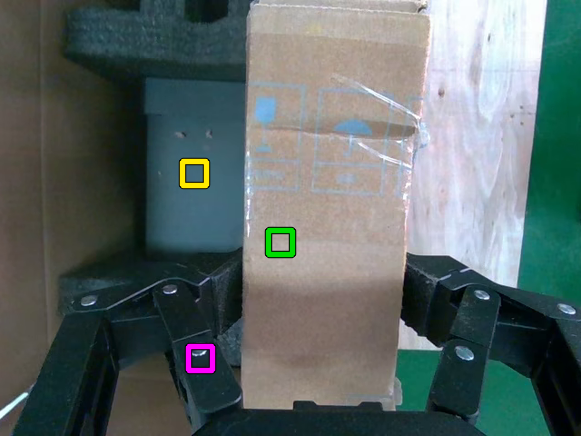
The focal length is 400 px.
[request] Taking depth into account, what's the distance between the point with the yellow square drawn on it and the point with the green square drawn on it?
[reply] About 368 mm.
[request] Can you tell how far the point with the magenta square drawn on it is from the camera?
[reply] About 83 mm.
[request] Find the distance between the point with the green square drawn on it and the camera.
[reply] About 125 mm.
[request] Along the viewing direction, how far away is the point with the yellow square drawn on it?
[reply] About 471 mm.
